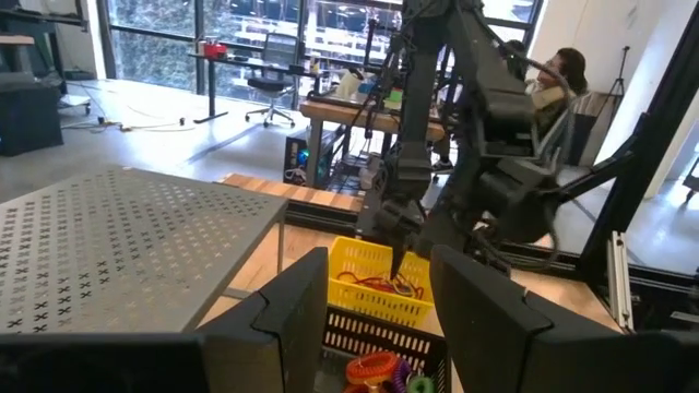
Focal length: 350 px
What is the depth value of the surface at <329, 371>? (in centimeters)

~38.4 cm

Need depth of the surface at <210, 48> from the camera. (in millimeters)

~4232 mm

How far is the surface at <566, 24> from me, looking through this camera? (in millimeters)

~3631 mm

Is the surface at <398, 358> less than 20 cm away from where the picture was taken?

no

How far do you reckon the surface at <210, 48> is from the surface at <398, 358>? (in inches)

~184.6 in

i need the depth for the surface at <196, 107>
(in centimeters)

~450.1 cm

